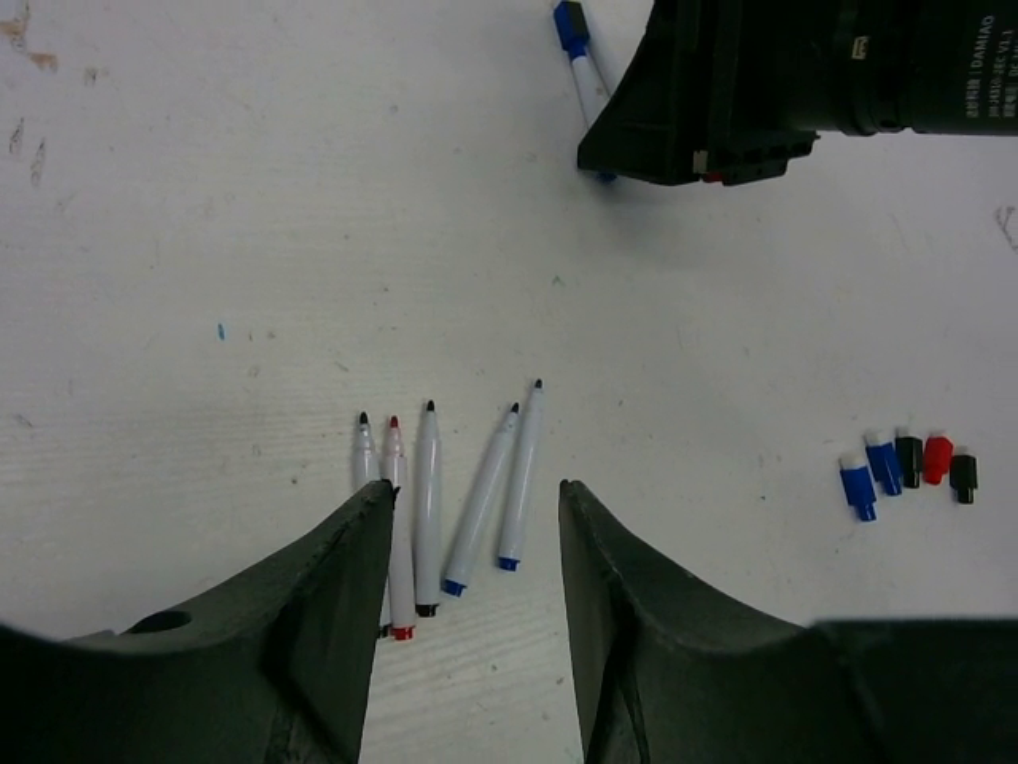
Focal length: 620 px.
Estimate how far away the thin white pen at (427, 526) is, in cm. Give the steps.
Actual span ~ 8.7 cm
Opposite edges: (427, 405), (427, 616)
Span in the image = 616 - 405 = 211 px
Distance = focal length * actual span / span in the image = 620 * 8.7 / 211 = 25.6 cm
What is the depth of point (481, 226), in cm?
30.0
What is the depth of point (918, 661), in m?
0.032
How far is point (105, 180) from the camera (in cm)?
23.0
